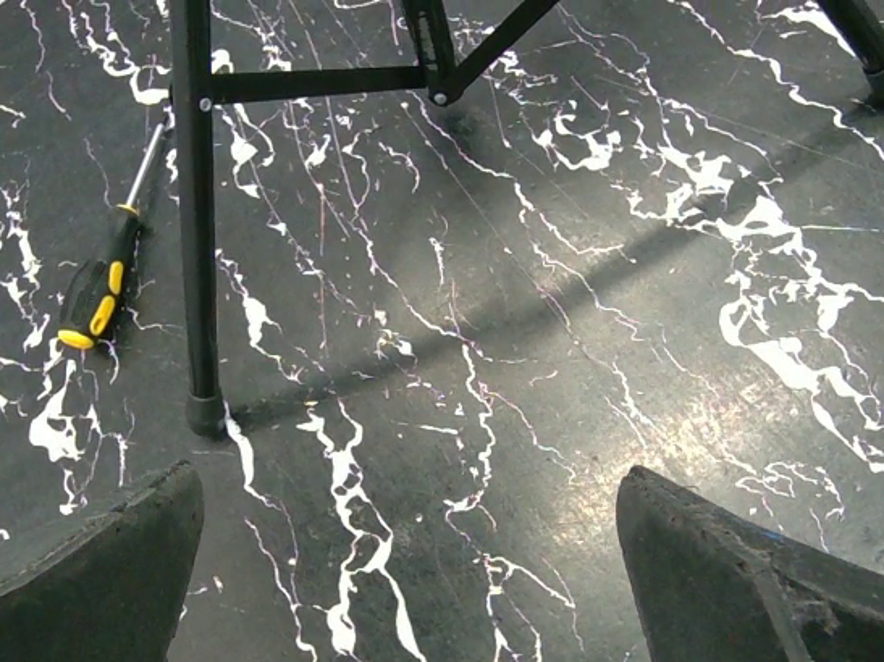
Q1. Would a left-to-right scan of this photo reach the yellow-and-black screwdriver located at <91, 302> before the tall black tripod located at <443, 73>?
A1. yes

Q2. If I exchange the positions of the yellow-and-black screwdriver located at <91, 302> and the tall black tripod located at <443, 73>, which way does the tall black tripod located at <443, 73> travel in this photo, right or left?
A2. left

